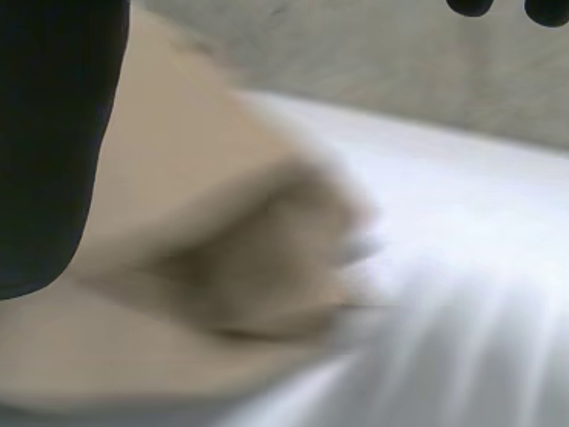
The point at 546,254 appears at a camera distance of 0.337 meters.
Comparing how far the point at 409,346 and the point at 377,13 are from the camera, the nearer is the point at 409,346.
Of the point at 386,378 and the point at 331,117, nearest the camera position is the point at 386,378.
For the point at 391,148 versus the point at 349,315, the deeper object is the point at 391,148.
The distance of the point at 546,254 from the point at 331,117 is about 0.370 meters.
